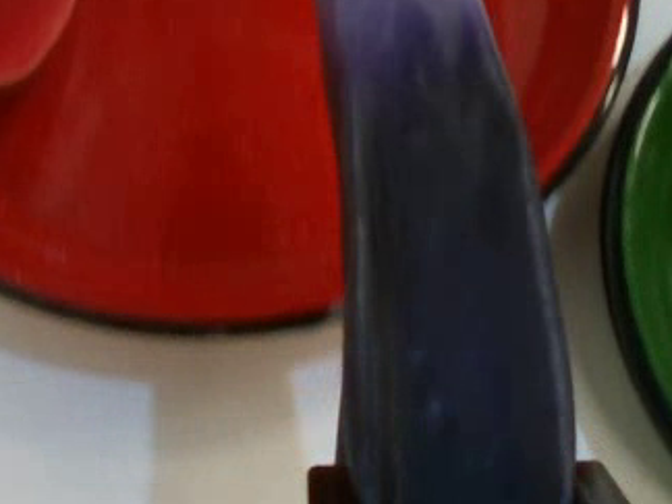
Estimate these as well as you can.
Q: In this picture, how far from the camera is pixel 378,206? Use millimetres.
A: It's about 170 millimetres away.
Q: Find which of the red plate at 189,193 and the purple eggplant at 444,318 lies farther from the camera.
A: Farther: the red plate
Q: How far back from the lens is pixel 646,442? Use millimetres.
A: Its depth is about 348 millimetres.
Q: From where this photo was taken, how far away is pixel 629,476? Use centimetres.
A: The depth is 34.3 centimetres.
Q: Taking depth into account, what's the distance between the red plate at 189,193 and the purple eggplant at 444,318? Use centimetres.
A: Around 20.4 centimetres, point to point.
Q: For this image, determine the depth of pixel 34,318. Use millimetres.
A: Approximately 346 millimetres.
